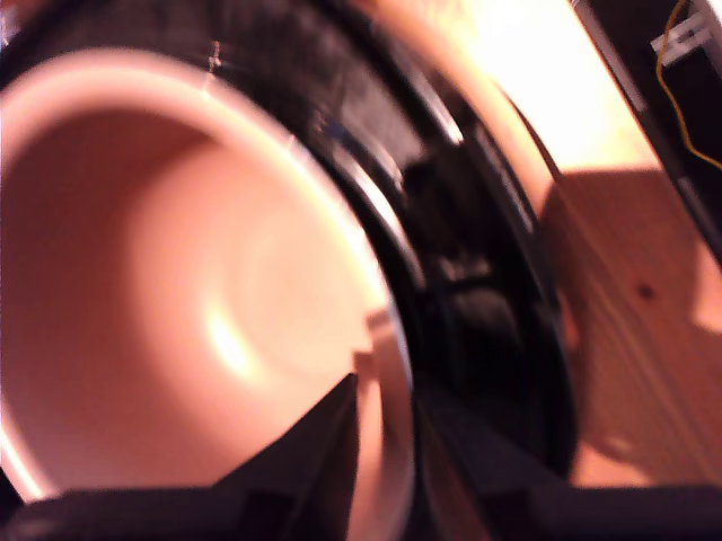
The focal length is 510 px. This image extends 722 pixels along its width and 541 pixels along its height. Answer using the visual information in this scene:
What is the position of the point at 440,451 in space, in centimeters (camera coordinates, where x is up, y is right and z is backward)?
(-3.5, 1.5, -9.9)

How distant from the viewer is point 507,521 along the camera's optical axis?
0.064m

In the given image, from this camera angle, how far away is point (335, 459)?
9.8cm

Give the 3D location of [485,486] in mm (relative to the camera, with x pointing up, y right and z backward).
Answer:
(-33, 18, -78)

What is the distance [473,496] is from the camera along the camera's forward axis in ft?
0.257

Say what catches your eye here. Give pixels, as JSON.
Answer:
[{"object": "pot", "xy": [169, 306]}]

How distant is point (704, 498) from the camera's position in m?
0.054

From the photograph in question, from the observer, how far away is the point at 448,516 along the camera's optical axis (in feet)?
0.320

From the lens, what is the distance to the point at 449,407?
107 millimetres

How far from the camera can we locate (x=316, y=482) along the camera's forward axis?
8.5 centimetres

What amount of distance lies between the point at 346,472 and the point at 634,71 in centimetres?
74.4

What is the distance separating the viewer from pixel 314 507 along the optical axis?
8.5 centimetres
